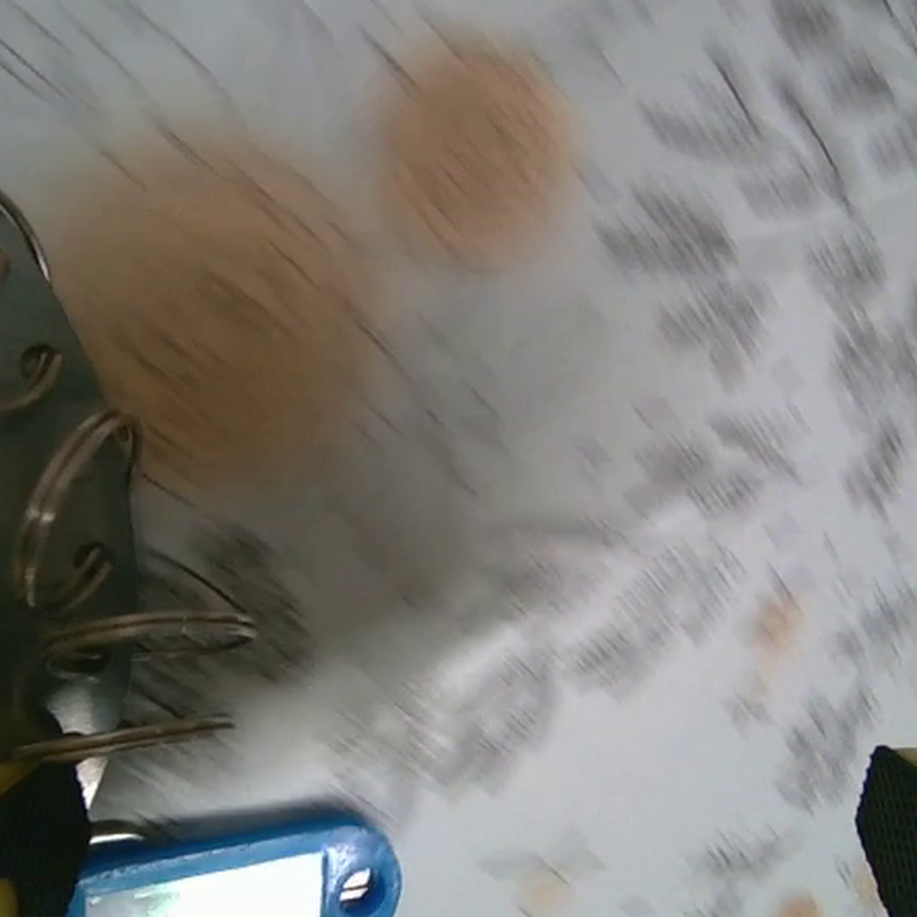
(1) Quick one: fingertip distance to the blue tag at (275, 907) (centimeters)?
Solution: Looks like 3.5 centimeters.
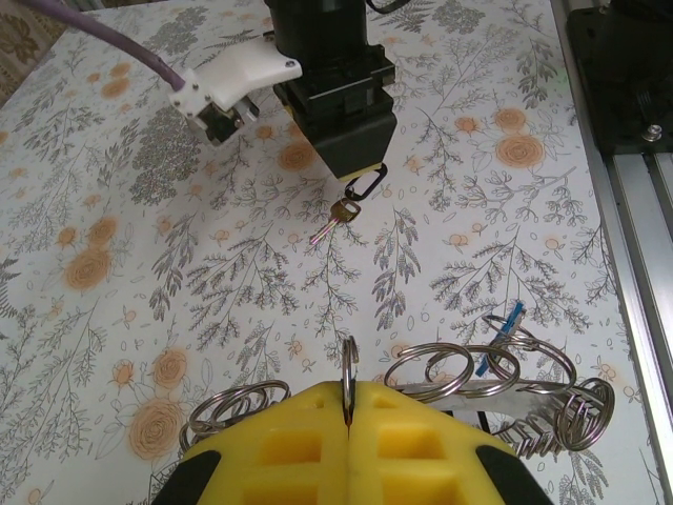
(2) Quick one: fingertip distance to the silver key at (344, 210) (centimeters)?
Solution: Looks like 26.8 centimeters.
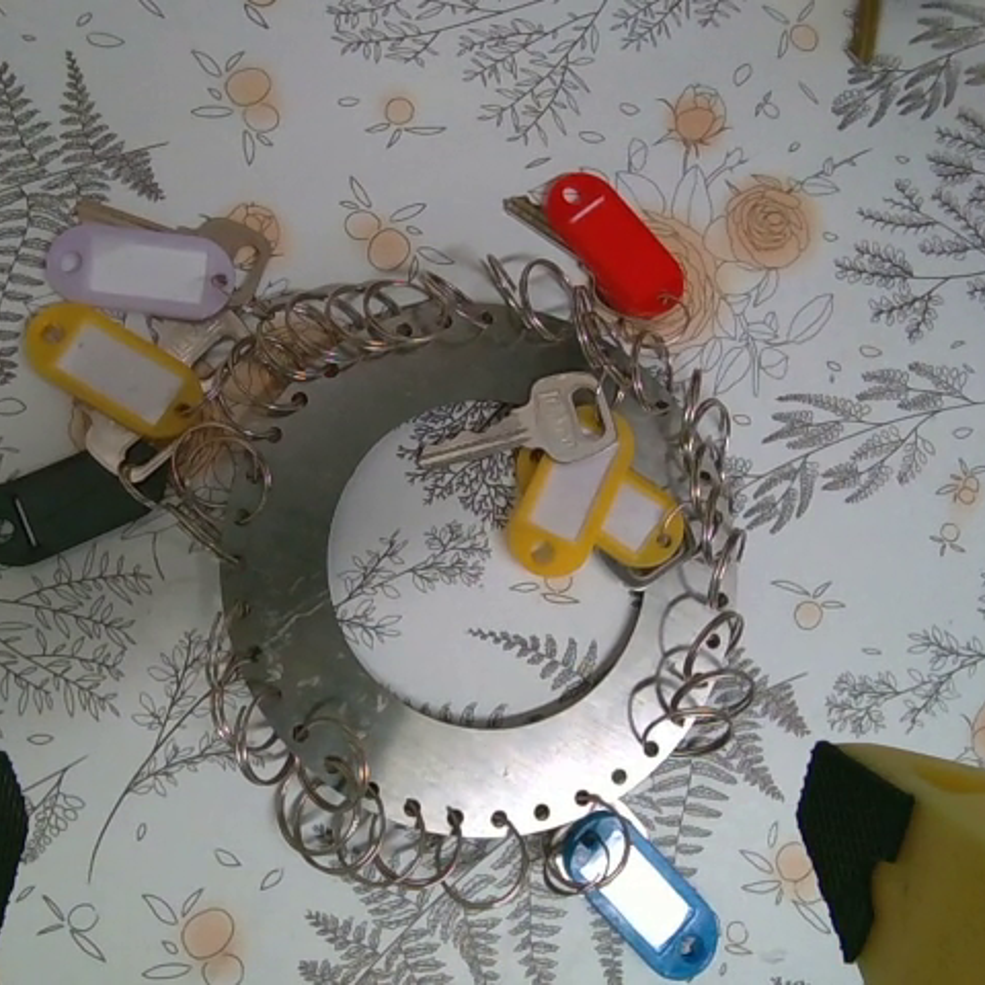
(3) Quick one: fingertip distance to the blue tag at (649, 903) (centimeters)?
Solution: Looks like 14.7 centimeters.
